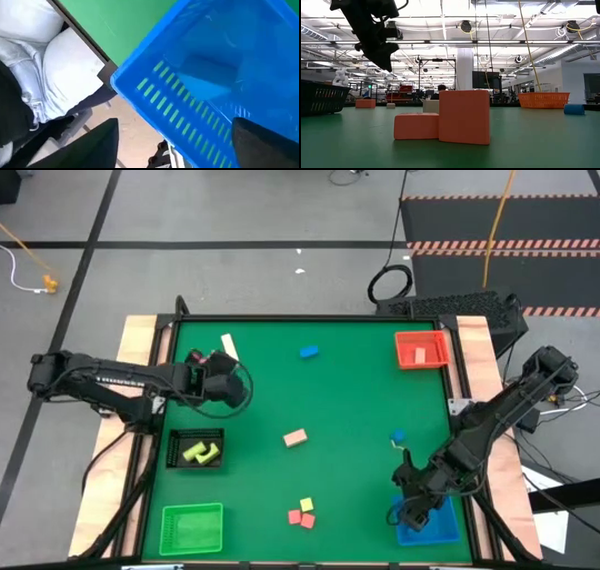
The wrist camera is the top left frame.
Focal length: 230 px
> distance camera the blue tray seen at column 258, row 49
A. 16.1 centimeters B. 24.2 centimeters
A
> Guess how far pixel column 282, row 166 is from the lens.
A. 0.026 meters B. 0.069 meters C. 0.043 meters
B
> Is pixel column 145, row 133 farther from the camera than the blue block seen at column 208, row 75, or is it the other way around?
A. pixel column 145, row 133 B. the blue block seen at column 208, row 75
A
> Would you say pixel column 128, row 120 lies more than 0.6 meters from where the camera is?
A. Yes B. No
A
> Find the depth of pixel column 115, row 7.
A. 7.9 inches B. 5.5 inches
A
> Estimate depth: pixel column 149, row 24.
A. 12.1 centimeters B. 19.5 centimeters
B
